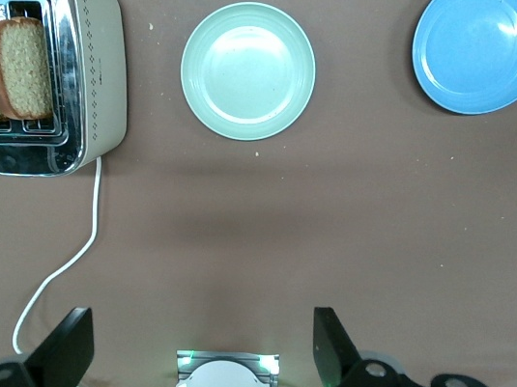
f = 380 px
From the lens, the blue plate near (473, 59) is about 0.550 metres away.
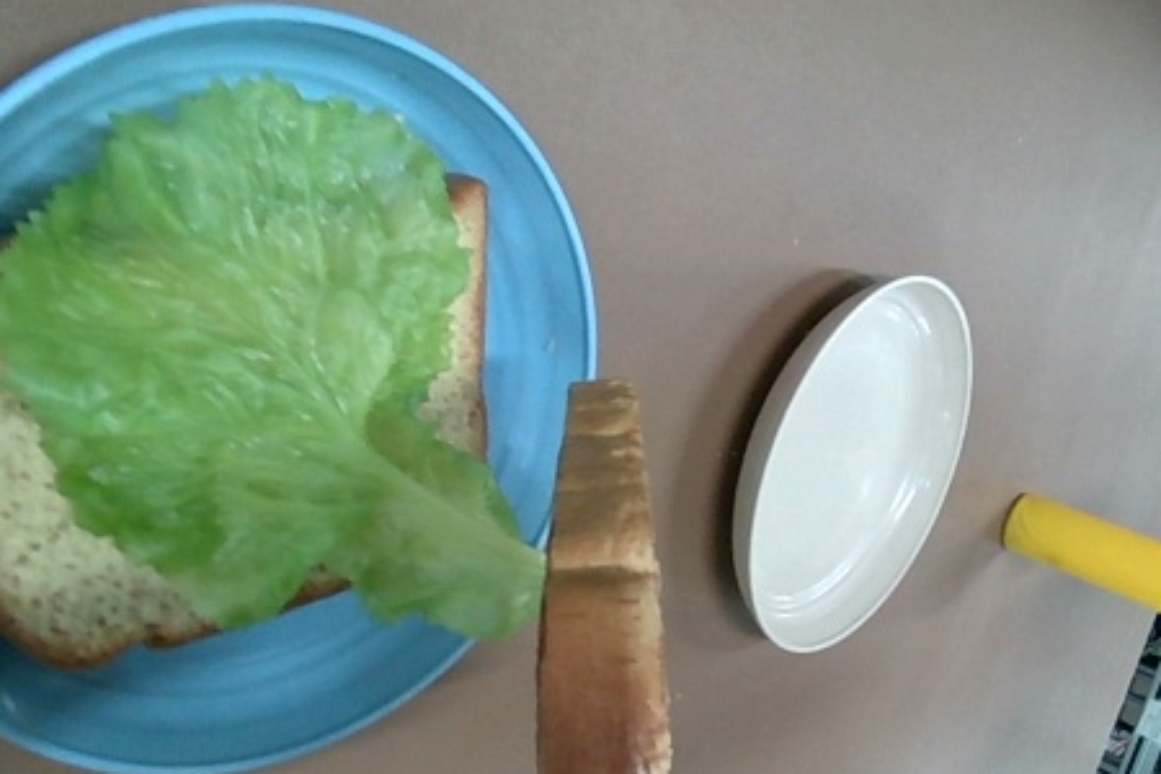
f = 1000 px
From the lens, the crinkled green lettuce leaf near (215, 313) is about 0.219 metres away.
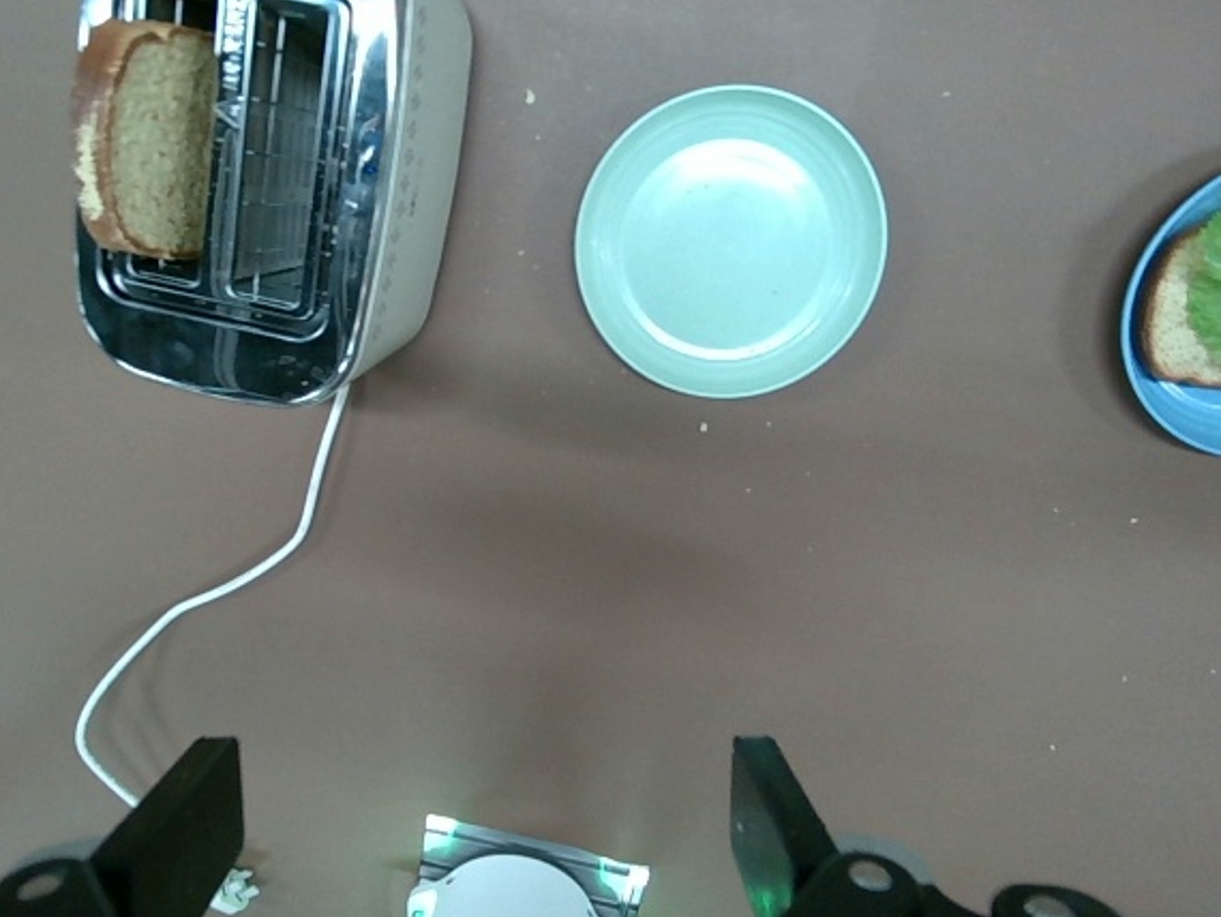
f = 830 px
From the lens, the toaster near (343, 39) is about 0.372 metres away.
